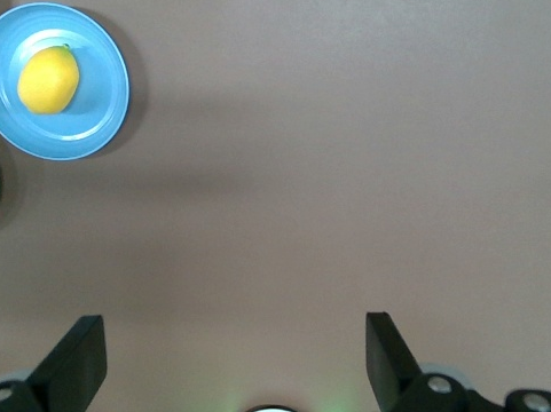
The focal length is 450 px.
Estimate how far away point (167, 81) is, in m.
0.587
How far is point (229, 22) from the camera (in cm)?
56.5
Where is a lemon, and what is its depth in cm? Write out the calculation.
Location: (50, 76)
Opposite edges: (48, 47), (48, 113)
Size in the image = 113 - 47 = 66 px
Physical size ≈ 8.0 cm
Depth = focal length × physical size / size in the image = 450 × 8.0 / 66 = 54.5 cm
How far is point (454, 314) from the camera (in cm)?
65.5
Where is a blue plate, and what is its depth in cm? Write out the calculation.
Location: (69, 134)
Opposite edges: (52, 4), (52, 159)
Size in the image = 159 - 4 = 155 px
Physical size ≈ 20.2 cm
Depth = focal length × physical size / size in the image = 450 × 20.2 / 155 = 58.6 cm
